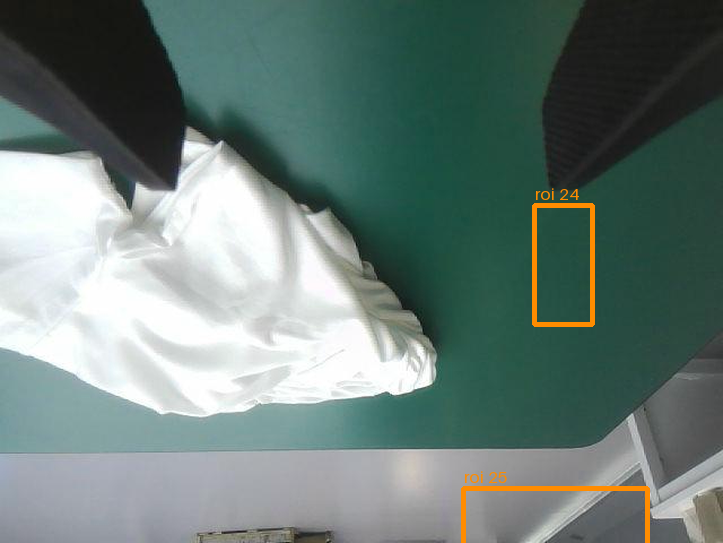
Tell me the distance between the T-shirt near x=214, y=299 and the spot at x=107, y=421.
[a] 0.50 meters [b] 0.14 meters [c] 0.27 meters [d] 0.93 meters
c
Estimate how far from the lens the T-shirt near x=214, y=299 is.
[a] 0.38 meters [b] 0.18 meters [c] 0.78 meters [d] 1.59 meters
a
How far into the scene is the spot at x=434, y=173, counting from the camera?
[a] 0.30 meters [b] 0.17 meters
a
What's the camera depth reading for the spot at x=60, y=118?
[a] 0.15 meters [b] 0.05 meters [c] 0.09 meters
c
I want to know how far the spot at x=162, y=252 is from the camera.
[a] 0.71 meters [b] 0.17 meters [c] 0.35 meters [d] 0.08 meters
c
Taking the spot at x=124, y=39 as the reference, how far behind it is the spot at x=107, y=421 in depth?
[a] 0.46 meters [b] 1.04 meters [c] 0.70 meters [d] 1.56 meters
a
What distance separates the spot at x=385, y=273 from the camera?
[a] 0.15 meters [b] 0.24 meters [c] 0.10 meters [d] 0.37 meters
d
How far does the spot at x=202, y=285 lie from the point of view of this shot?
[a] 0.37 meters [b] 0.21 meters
a
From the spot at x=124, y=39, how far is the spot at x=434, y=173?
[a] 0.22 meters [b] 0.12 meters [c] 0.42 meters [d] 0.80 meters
a
